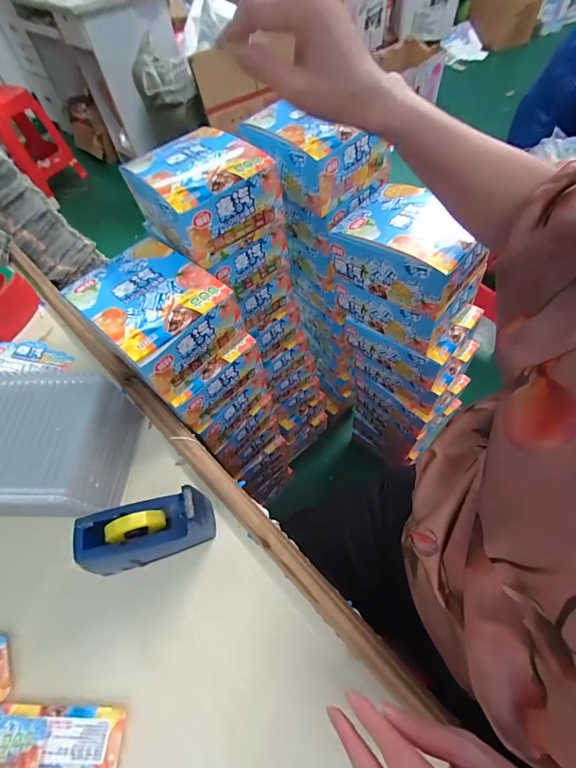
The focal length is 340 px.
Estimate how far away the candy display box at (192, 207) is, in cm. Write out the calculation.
Opposite edges: (148, 225), (274, 161)
Real size ≈ 20.7 cm
Size in pixels = √((274 - 148)² + (225 - 161)²) = 141 px
Depth = focal length × real size / size in pixels = 340 × 20.7 / 141 = 49.9 cm
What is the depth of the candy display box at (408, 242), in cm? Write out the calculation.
Opposite edges: (356, 208), (449, 302)
Real size ≈ 20.7 cm
Size in pixels = √((449 - 356)² + (302 - 208)²) = 132 px
Depth = focal length × real size / size in pixels = 340 × 20.7 / 132 = 53.3 cm
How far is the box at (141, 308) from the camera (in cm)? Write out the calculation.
Opposite edges: (112, 258), (208, 359)
Real size ≈ 19.5 cm
Size in pixels = √((208 - 112)² + (359 - 258)²) = 139 px
Depth = focal length × real size / size in pixels = 340 × 19.5 / 139 = 47.7 cm
